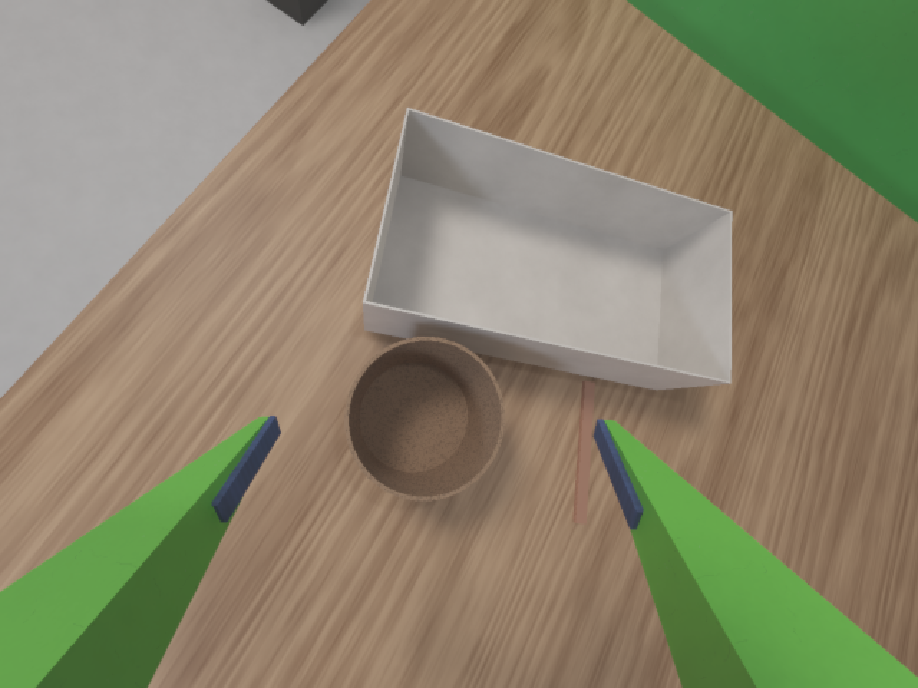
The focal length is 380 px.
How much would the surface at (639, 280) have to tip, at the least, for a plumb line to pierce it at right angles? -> About 0°
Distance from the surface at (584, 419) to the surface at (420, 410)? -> About 146 mm
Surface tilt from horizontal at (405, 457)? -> About 0°
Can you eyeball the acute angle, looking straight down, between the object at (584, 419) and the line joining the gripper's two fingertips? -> About 82°
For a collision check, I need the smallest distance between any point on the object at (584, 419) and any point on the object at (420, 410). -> About 101 mm
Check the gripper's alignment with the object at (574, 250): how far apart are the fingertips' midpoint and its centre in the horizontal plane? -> About 174 mm
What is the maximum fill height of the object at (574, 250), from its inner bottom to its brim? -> About 78 mm
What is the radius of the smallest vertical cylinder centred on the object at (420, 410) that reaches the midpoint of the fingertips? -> About 17 mm
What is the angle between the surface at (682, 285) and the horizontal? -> About 90°
